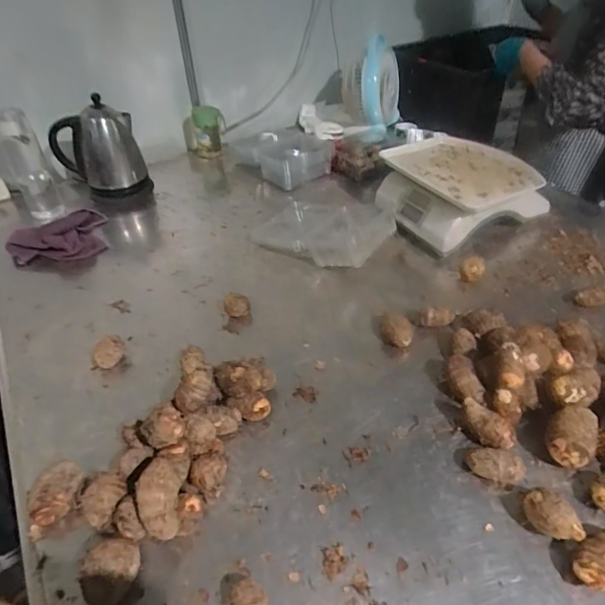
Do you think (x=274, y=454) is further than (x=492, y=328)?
No

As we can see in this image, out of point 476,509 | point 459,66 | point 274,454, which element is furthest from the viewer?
point 459,66

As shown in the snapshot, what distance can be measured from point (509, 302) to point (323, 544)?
0.523 meters

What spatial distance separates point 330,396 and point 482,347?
244 millimetres

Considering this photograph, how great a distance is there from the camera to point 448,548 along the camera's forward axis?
49.4 cm

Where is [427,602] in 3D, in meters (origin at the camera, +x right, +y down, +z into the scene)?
(0.127, 0.305, 0.459)

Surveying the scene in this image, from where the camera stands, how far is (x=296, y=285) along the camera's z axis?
0.835 meters

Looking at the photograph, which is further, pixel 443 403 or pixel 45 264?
pixel 45 264

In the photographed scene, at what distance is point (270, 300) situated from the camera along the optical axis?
81.1 centimetres

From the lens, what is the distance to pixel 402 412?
24.58 inches

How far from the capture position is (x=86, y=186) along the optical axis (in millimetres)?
1086

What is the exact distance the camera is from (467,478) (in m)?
0.556

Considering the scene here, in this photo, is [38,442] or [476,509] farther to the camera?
[38,442]

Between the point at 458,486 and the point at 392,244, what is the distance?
49.9 centimetres

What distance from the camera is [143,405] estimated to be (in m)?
0.656

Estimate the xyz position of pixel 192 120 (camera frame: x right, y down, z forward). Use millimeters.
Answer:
(-280, -463, 1150)

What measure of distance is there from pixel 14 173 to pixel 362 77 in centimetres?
92.4

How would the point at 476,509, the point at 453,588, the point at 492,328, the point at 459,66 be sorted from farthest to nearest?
the point at 459,66
the point at 492,328
the point at 476,509
the point at 453,588

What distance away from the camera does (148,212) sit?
1067mm

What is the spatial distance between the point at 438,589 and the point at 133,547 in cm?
32.2

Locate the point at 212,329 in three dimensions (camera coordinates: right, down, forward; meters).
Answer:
(-0.153, 0.046, 0.767)

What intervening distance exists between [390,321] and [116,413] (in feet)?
1.431

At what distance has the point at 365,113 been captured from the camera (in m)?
1.268
